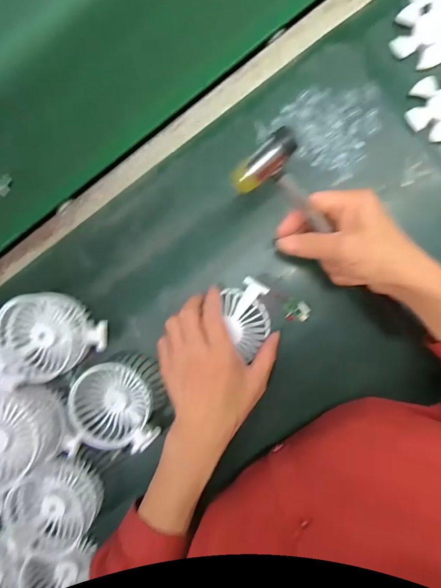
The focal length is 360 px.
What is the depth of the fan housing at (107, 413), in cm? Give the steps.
Edge pixels: (66, 408), (152, 408)
True size: about 10.0 cm
Size in pixels = 152 - 66 = 86 px
Depth = focal length * true size / size in pixels = 360 * 10.0 / 86 = 41.9 cm
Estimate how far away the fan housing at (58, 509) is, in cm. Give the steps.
Edge pixels: (4, 503), (101, 503)
True size: about 11.1 cm
Size in pixels = 101 - 4 = 97 px
Depth = focal length * true size / size in pixels = 360 * 11.1 / 97 = 41.2 cm
